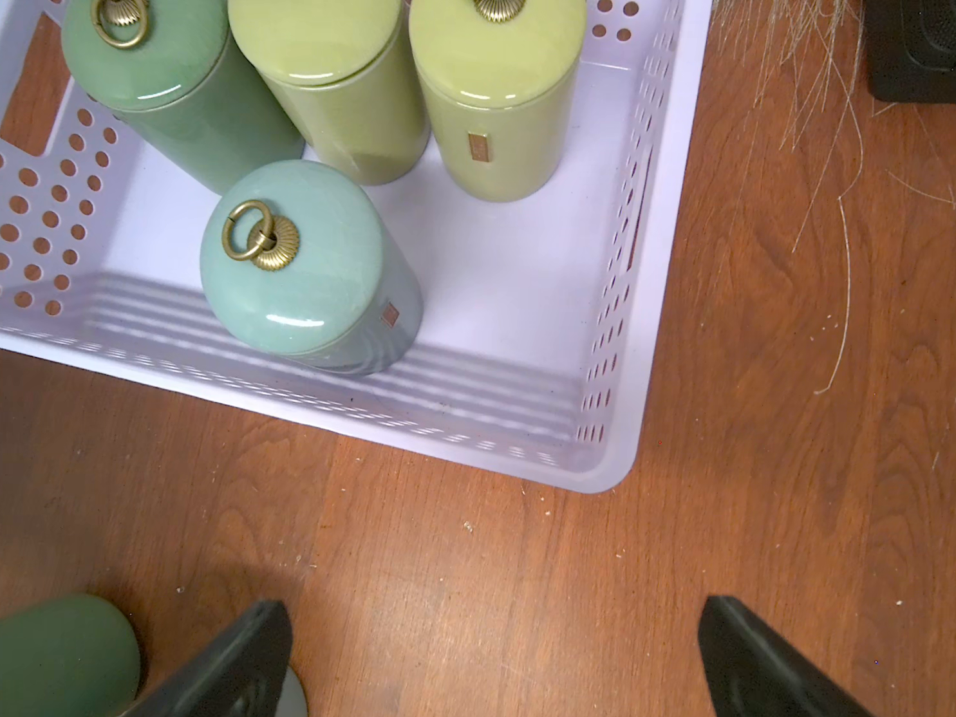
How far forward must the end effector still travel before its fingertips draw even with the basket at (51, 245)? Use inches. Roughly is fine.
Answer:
Depth-wise, along the approach, the basket at (51, 245) lies in front of the fingers by 7 inches.
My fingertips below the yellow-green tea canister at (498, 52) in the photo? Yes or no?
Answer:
Yes.
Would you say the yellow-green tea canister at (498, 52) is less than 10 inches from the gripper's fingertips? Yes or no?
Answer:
yes
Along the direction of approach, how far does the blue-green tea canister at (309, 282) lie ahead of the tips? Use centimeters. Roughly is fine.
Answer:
To be level with the blue-green tea canister at (309, 282), the gripper must still advance 11 centimeters.
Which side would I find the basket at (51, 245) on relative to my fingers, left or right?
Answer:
The lateral correction needed for the basket at (51, 245) is to the left.
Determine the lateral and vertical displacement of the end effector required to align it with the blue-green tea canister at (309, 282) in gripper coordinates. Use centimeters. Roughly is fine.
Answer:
Aligning the claw with the blue-green tea canister at (309, 282) in the gripper's frame takes 8 centimeters left and 4 centimeters up.
